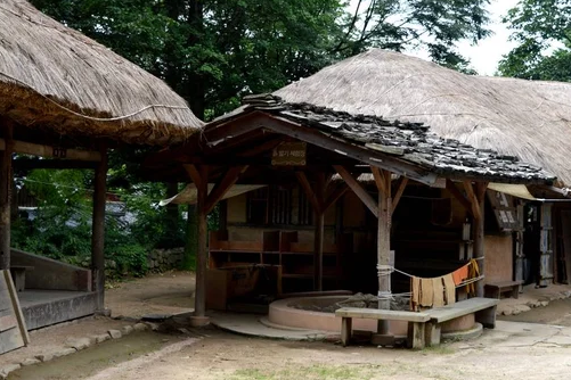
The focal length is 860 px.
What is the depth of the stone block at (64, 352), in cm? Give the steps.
Opposite edges: (54, 353), (76, 349)
True span ≈ 24.6 cm
Apparent span = √((76 - 54)² + (353 - 349)²) = 22 px
Depth = focal length × true span / apparent span = 860 × 24.6 / 22 = 961.6 cm
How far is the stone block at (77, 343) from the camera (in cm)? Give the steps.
Opposite edges: (67, 346), (91, 341)
True span ≈ 27.8 cm
Apparent span = √((91 - 67)² + (346 - 341)²) = 25 px
Depth = focal length × true span / apparent span = 860 × 27.8 / 25 = 956.3 cm
